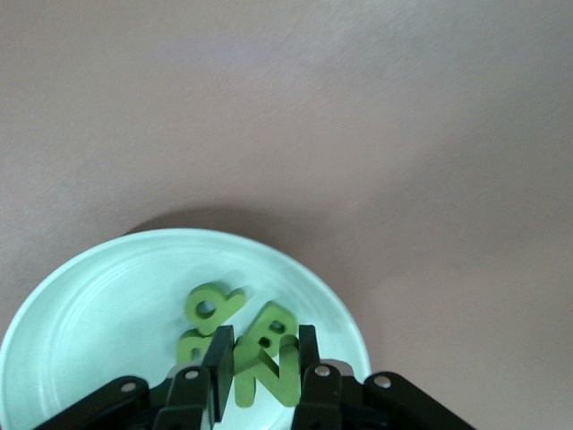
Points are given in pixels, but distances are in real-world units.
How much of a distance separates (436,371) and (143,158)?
22.5 centimetres

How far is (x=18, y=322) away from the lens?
6.64 inches

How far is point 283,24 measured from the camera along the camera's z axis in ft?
0.573

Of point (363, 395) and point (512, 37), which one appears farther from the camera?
point (512, 37)

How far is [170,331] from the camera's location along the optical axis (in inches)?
7.87

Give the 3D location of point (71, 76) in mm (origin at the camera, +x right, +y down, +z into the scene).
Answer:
(-110, -71, 173)

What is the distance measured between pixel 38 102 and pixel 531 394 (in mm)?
350

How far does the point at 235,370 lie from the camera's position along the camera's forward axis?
5.96 inches

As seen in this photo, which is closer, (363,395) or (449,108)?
(363,395)

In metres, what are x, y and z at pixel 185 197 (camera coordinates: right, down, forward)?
(-0.056, -0.010, 0.191)

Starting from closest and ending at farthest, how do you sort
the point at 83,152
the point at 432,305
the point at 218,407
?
the point at 218,407
the point at 83,152
the point at 432,305

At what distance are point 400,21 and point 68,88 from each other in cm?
17.4

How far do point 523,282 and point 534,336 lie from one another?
1.58 inches

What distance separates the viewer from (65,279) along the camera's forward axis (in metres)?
0.172

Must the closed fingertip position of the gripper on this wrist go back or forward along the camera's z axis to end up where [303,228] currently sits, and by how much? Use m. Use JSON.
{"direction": "forward", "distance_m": 0.035}

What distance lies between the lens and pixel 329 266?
0.674ft

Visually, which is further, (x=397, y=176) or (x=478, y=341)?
(x=478, y=341)

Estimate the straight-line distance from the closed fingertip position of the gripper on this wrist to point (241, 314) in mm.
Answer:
39

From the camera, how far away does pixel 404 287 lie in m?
0.212

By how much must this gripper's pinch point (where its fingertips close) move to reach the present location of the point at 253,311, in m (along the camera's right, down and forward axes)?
(-0.009, -0.005, 0.035)

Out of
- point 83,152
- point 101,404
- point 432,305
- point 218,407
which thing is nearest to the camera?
point 101,404

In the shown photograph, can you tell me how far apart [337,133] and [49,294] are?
0.557ft

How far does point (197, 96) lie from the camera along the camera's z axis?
179 millimetres

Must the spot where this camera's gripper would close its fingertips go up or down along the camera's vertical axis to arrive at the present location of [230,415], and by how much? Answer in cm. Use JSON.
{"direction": "down", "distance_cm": 6.6}

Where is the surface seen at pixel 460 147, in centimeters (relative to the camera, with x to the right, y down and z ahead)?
(9.7, -3.9, 19.5)

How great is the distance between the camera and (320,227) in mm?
200

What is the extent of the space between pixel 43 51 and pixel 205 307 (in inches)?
6.09
